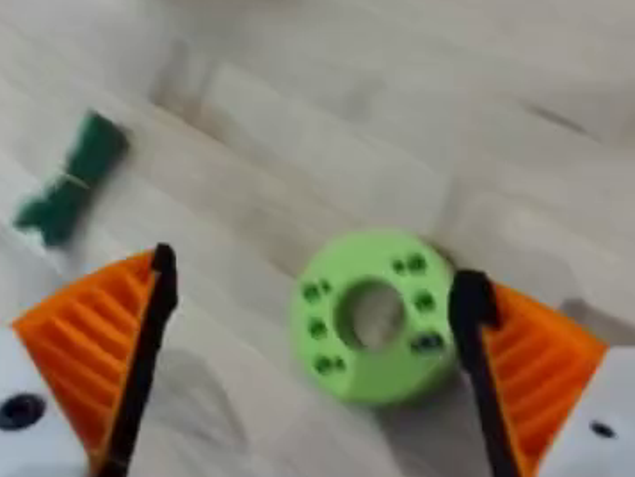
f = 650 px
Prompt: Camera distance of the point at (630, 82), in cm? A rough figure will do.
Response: around 30 cm

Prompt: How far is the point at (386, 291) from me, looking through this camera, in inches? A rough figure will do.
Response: around 13 in

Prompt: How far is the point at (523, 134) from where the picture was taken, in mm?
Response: around 317 mm

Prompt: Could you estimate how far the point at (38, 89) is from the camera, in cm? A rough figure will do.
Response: around 50 cm

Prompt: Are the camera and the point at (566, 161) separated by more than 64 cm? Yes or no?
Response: no

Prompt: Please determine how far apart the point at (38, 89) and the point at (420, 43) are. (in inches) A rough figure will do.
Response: around 12 in

